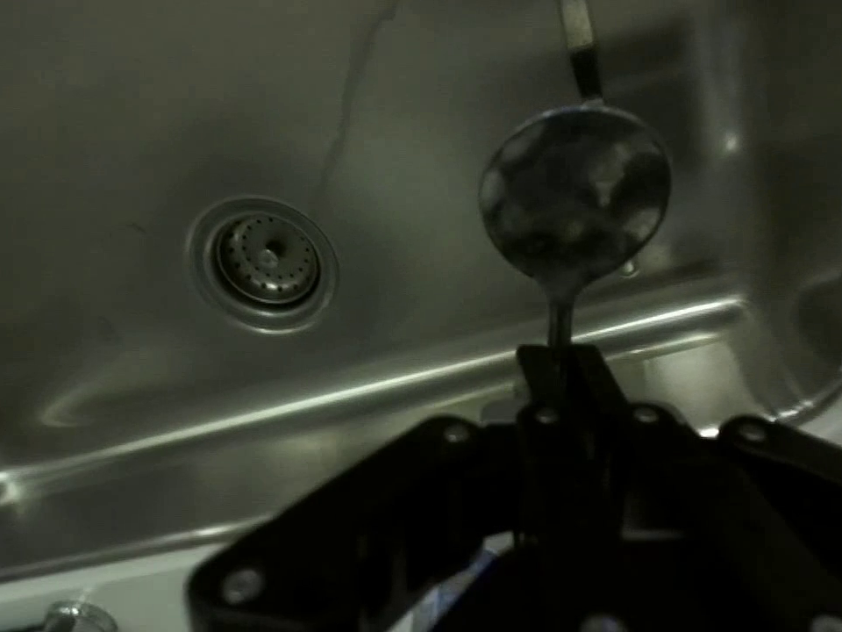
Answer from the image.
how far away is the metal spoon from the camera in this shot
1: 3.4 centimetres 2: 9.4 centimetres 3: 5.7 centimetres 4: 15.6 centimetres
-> 4
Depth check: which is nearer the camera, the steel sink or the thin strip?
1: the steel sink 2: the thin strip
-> 2
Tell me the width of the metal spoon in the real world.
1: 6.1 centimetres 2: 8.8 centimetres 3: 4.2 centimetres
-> 3
